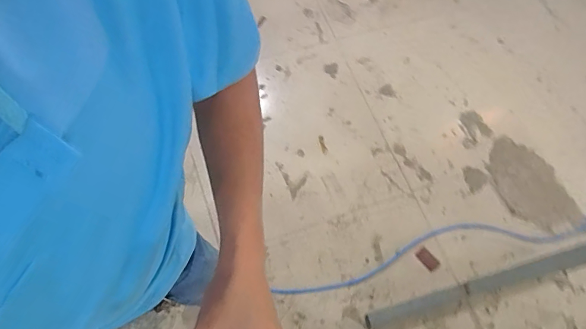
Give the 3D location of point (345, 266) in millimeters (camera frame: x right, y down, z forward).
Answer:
(194, 377, 1492)

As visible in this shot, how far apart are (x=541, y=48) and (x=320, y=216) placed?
140.3 cm

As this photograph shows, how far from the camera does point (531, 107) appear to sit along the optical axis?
5.990 feet

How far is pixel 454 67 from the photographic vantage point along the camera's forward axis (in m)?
1.879

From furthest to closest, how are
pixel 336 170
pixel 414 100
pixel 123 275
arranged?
pixel 414 100 → pixel 336 170 → pixel 123 275

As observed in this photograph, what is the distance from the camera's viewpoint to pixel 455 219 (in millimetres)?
1591

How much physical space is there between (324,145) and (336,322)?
69.0 centimetres

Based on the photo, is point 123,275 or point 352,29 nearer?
point 123,275

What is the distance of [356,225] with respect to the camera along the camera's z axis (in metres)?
1.553

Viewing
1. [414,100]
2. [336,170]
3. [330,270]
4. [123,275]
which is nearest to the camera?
[123,275]

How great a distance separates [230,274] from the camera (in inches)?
14.09

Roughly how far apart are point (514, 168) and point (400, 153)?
0.497m

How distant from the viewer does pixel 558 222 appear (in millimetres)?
1621

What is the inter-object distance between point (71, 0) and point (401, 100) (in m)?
1.731

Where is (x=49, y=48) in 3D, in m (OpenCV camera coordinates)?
(-0.116, -0.055, 0.191)

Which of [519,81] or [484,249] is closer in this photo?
[484,249]

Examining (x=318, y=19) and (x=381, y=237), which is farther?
(x=318, y=19)

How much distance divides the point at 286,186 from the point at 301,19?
865mm

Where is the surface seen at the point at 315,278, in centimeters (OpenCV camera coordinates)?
(8.1, 41.4, 146.0)

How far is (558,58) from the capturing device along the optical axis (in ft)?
6.419

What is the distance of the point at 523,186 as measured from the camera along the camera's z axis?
1690 millimetres

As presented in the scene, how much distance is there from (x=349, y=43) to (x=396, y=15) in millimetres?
323

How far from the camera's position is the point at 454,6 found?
2.032 m
